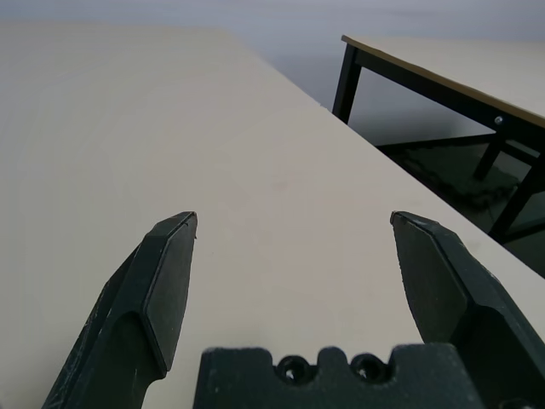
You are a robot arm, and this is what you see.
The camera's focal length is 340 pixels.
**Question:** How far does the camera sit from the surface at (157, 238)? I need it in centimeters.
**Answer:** 9.7 cm

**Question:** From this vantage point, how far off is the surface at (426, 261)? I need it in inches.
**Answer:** 3.8 in

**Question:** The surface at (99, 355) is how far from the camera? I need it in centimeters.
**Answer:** 6.5 cm

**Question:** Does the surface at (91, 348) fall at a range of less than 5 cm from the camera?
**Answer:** no

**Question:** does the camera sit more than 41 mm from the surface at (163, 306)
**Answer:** yes

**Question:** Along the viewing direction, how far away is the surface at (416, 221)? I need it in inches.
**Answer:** 4.2 in

